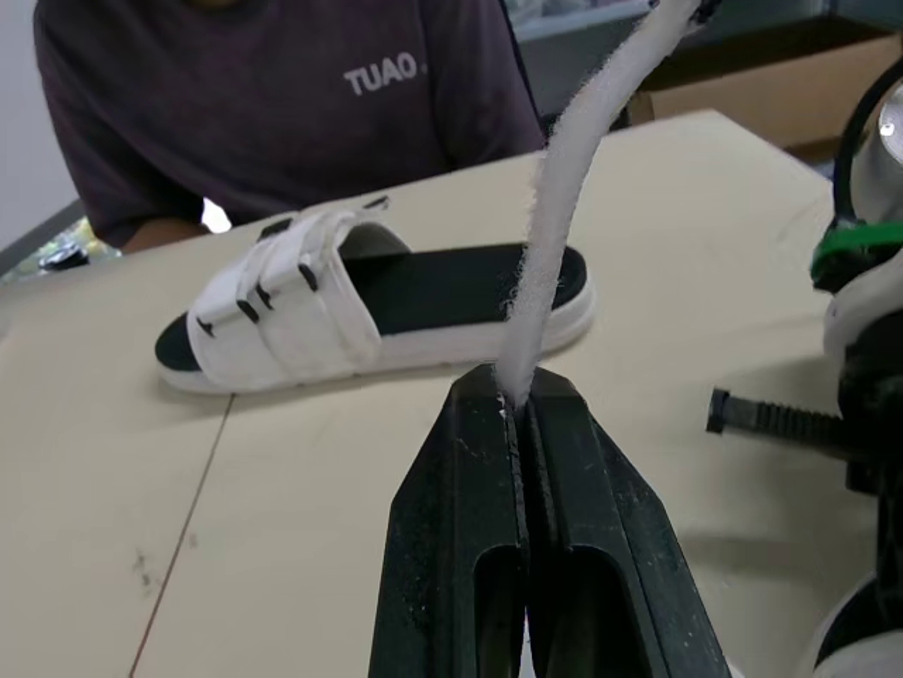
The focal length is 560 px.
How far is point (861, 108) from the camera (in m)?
0.202
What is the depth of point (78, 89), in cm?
57.3
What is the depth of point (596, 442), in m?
0.070
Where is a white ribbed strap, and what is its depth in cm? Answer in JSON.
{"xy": [284, 318], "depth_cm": 28.6}
